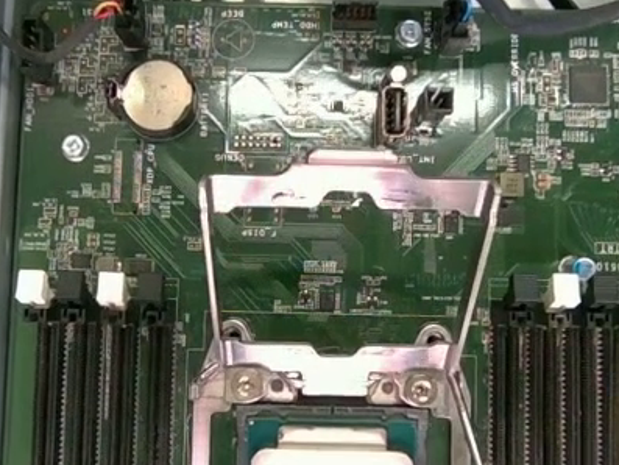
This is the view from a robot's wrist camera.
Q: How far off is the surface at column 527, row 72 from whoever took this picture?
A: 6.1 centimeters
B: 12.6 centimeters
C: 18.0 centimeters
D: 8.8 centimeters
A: C
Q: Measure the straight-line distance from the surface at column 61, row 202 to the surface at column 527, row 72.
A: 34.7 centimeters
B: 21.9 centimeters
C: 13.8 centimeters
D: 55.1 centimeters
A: C
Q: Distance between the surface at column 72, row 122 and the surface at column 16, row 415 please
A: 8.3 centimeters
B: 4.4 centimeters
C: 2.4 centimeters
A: A
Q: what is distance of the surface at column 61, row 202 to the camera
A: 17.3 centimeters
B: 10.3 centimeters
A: A
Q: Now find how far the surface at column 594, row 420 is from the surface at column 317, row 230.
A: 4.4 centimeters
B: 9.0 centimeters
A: B
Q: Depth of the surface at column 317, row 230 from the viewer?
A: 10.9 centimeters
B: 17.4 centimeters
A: B
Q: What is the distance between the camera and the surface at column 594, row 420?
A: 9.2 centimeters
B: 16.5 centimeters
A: B
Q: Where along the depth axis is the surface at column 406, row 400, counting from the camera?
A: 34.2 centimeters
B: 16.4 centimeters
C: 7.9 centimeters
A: B
